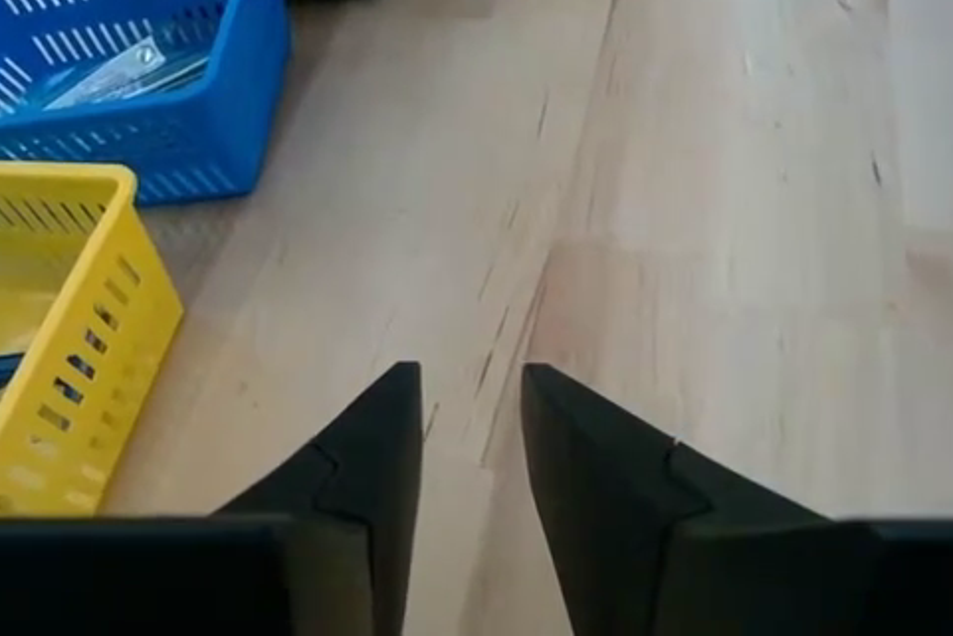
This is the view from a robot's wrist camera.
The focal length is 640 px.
<question>Taking min over x of the image's centre point and the blue bin at [24, 10], which would be picked, the centre or the object?</question>
<answer>the object</answer>
<question>If you ran np.flipud on the photo, which side would the yellow bin at [16, 236] appear on, right or left?</question>
<answer>left</answer>
<question>Left or right: which direction should I push the yellow bin at [16, 236] to widen its gap from the photo's centre line?</question>
<answer>left</answer>
